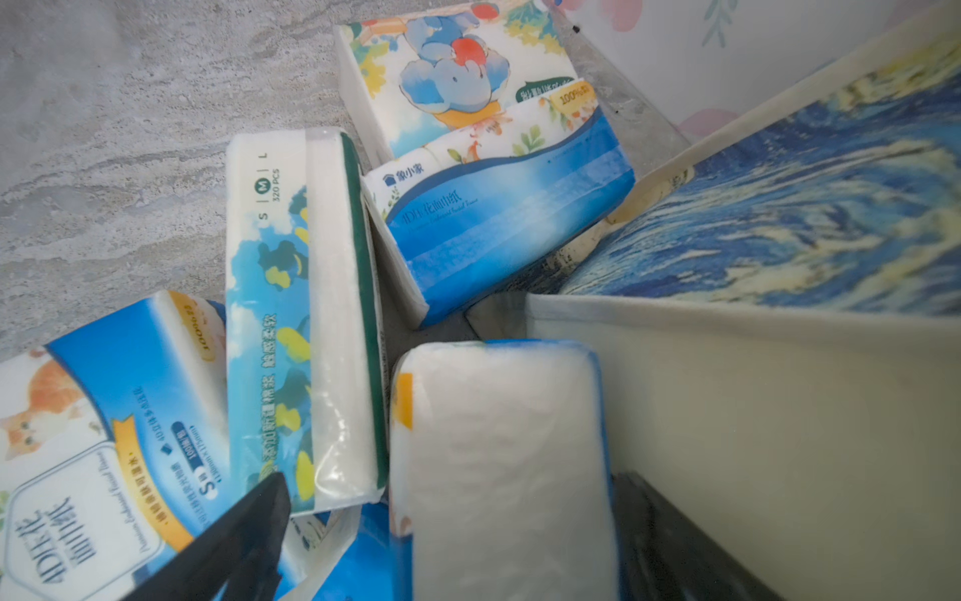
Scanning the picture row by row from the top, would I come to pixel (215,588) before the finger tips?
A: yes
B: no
B: no
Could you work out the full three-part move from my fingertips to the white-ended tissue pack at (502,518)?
right 0.4 in, down 0.1 in, back 0.2 in
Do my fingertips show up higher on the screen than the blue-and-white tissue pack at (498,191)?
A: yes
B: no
B: no
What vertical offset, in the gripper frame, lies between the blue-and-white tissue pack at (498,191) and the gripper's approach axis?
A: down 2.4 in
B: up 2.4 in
B: up 2.4 in
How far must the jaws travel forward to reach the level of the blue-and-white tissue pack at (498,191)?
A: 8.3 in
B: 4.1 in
B: 4.1 in
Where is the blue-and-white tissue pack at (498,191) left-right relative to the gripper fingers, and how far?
right 0.7 in
